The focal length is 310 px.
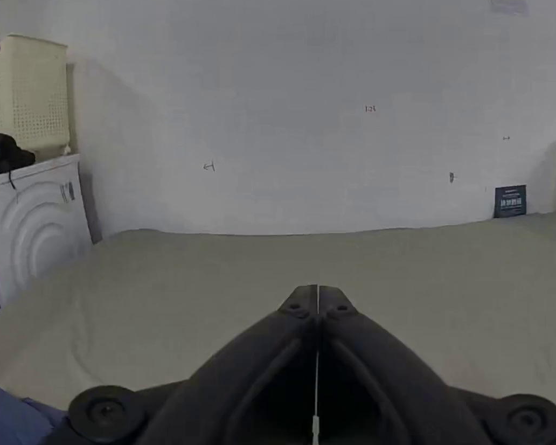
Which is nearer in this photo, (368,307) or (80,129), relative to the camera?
(368,307)

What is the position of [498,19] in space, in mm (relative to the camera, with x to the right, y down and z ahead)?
(901, -804, 825)

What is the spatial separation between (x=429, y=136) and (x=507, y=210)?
52.1 centimetres

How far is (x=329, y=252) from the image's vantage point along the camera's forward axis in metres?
0.995

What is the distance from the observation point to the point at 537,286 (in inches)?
22.86

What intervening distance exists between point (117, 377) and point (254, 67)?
1.057 meters

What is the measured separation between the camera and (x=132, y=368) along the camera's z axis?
0.523 metres

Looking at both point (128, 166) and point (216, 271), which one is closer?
point (216, 271)

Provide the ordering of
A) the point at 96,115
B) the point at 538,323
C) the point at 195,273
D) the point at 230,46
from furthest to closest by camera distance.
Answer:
the point at 96,115
the point at 230,46
the point at 195,273
the point at 538,323

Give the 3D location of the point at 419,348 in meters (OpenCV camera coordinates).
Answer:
(0.257, 0.253, 0.519)

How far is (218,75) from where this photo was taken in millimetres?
1072

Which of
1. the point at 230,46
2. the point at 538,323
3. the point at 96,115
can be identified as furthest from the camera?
the point at 96,115

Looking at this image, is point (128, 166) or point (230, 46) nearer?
point (230, 46)

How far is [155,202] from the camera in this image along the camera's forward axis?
1284 mm

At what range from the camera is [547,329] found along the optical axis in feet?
1.465

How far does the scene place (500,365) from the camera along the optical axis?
16.45 inches

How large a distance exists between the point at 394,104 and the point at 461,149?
341 millimetres

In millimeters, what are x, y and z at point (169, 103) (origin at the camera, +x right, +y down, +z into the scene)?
(-455, -463, 1133)

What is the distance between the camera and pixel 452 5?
2.769 feet

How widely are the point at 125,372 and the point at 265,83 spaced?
3.313 ft

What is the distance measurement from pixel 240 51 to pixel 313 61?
28.5cm

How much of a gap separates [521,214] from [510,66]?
67.0cm

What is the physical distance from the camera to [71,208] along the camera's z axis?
111.9cm
